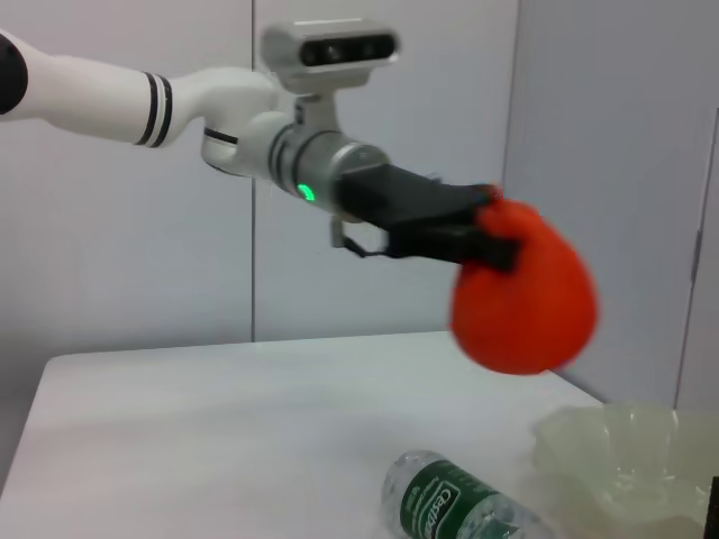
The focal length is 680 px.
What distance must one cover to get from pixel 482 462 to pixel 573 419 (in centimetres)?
9.0

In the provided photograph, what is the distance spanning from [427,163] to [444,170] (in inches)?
1.11

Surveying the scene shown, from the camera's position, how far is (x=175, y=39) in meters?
0.81

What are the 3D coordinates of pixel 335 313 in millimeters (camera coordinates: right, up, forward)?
(-46, -61, 966)

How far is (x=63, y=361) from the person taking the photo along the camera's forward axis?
82.2cm

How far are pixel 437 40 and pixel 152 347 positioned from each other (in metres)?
0.55

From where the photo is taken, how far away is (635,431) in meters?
0.61

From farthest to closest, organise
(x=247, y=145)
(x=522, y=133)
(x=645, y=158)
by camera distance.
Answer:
(x=522, y=133) > (x=645, y=158) > (x=247, y=145)

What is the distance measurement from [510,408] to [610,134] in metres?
0.32

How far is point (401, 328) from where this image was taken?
1003mm

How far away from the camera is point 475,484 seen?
0.46m

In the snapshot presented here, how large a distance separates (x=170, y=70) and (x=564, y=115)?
478mm

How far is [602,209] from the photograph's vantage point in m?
0.77

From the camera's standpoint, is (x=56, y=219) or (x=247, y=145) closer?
(x=247, y=145)

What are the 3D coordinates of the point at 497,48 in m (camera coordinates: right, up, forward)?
(0.178, 0.305, 0.940)

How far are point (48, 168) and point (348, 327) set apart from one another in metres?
0.44

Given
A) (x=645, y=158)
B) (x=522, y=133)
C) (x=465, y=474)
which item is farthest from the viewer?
(x=522, y=133)

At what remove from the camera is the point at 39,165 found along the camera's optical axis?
31.54 inches

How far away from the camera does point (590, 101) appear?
784mm

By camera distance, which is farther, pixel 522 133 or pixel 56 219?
pixel 522 133

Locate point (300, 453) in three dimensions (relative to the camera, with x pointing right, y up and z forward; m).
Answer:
(-0.061, -0.166, 0.620)

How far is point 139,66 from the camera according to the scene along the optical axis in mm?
803

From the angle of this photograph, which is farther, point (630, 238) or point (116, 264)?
point (116, 264)
